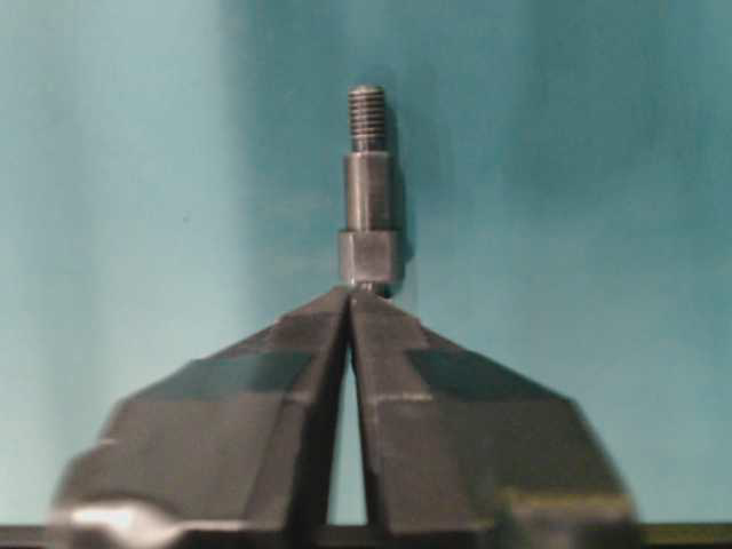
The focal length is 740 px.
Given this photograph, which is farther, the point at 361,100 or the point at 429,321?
the point at 429,321

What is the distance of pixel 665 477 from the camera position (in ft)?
0.781

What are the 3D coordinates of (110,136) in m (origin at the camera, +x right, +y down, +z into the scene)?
(-0.072, -0.043, 0.212)

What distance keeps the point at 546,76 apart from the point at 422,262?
6.3cm

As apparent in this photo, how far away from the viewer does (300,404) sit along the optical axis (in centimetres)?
9.2

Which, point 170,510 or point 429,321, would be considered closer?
point 170,510

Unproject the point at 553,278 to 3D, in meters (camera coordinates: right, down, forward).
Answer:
(0.058, -0.002, 0.223)

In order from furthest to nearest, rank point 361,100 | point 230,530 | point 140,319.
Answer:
point 140,319, point 361,100, point 230,530

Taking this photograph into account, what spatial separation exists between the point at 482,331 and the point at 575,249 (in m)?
0.037

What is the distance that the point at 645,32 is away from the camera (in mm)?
208

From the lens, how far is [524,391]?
9.1 centimetres

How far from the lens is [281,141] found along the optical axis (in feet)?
0.699

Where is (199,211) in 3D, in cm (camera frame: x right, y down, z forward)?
(-4.7, -2.2, 21.7)

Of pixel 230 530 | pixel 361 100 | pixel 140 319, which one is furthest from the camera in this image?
pixel 140 319

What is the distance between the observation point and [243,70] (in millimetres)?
209

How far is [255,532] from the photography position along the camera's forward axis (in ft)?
0.256

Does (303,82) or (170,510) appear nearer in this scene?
(170,510)

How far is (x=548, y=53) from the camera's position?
209 millimetres

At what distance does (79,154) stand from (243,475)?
0.162m

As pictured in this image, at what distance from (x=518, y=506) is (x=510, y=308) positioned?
0.151 metres

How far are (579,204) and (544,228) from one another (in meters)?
0.012

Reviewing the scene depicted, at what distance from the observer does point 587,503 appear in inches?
3.03

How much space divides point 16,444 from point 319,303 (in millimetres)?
144
